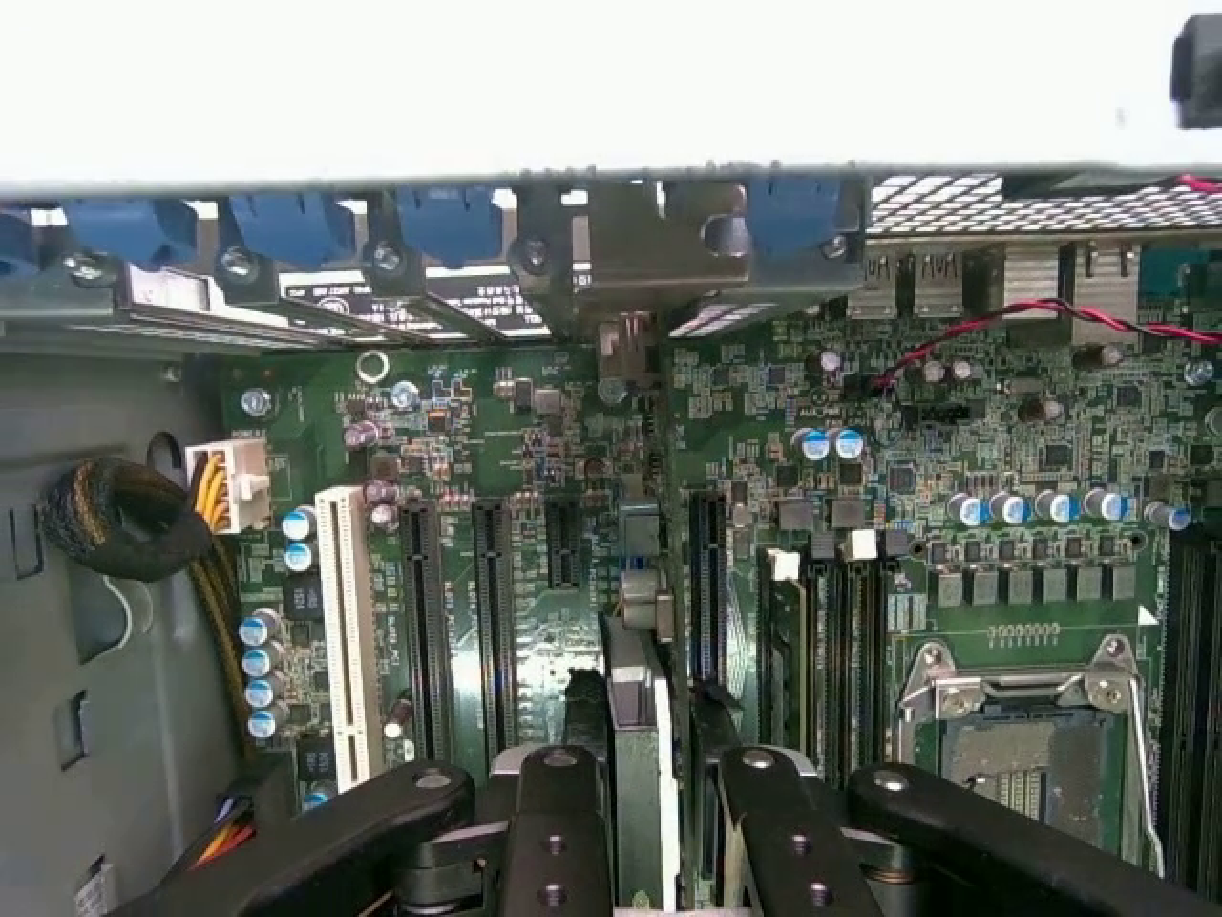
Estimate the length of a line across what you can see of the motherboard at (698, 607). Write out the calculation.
Physical span ~ 26.9 cm
Opposite edges: (252, 639), (1168, 574)
Span in pixels = sqrt((1168 - 252)**2 + (639 - 574)**2) = 918 px
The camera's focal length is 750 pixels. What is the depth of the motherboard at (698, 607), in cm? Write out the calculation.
Depth = focal length * physical span / span in pixels = 750 * 26.9 / 918 = 22.0 cm
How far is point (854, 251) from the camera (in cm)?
10.4
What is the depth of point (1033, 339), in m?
0.205
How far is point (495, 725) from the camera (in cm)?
22.1
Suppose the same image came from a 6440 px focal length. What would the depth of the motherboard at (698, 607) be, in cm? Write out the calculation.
Depth = focal length * physical span / span in pixels = 6440 * 26.9 / 918 = 188.7 cm
